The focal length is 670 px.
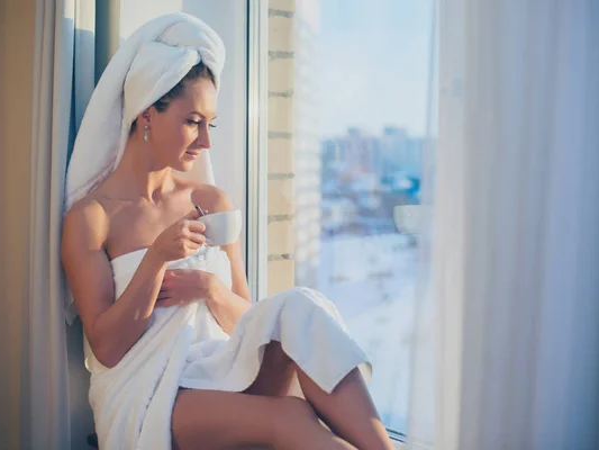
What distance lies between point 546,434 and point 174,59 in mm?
1124

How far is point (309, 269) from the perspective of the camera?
2.15 m

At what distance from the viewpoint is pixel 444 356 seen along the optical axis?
1398 mm

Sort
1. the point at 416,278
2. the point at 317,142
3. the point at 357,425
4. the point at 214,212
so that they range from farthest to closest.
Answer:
the point at 317,142 > the point at 214,212 > the point at 416,278 > the point at 357,425

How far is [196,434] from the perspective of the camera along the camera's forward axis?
4.40 ft

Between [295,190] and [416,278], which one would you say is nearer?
[416,278]

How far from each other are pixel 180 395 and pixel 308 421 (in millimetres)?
293

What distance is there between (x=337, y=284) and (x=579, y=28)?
105cm

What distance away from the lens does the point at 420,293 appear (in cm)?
146

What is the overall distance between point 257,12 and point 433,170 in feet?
3.73

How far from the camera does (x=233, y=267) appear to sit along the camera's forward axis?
174cm

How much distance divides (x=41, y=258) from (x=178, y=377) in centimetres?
49

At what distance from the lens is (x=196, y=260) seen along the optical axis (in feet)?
5.31

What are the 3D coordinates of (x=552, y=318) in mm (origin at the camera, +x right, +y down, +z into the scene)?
(485, 180, 1271)

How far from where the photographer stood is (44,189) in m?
1.63

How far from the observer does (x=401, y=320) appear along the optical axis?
1.84 m

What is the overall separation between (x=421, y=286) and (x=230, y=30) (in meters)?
1.22

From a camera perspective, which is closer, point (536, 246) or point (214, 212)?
point (536, 246)

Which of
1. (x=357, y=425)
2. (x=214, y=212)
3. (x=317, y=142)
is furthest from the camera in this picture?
(x=317, y=142)

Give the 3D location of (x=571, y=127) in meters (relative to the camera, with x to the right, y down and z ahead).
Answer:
(0.51, -0.18, 1.25)

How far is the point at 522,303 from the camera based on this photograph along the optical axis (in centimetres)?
131

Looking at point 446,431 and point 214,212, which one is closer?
point 446,431

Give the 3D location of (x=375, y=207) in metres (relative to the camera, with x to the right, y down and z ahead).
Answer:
(0.22, -0.05, 1.90)
